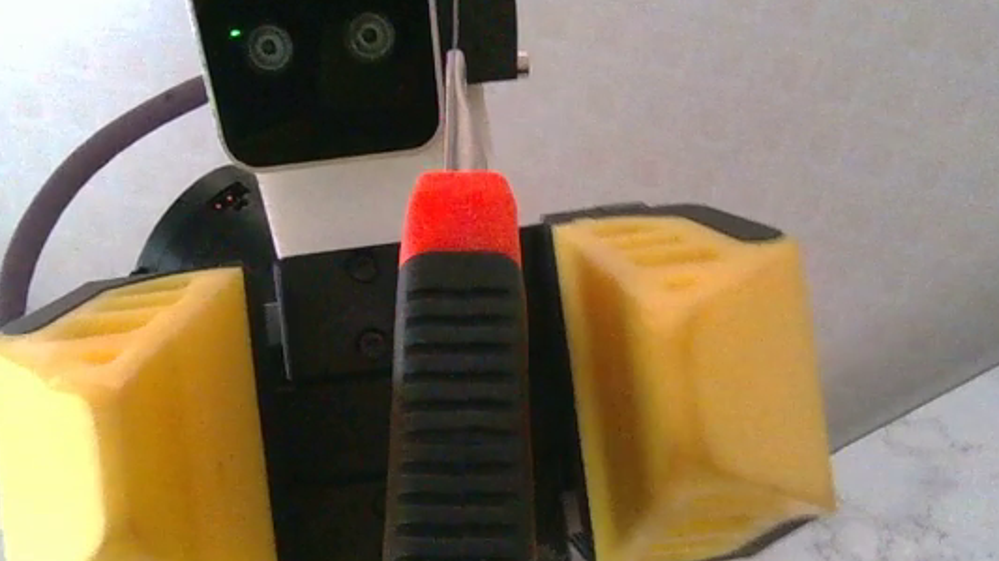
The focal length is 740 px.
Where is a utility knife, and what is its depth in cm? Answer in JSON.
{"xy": [450, 492], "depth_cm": 6.0}
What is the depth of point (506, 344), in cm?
6.6
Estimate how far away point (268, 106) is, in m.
0.139
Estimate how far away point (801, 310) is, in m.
0.079
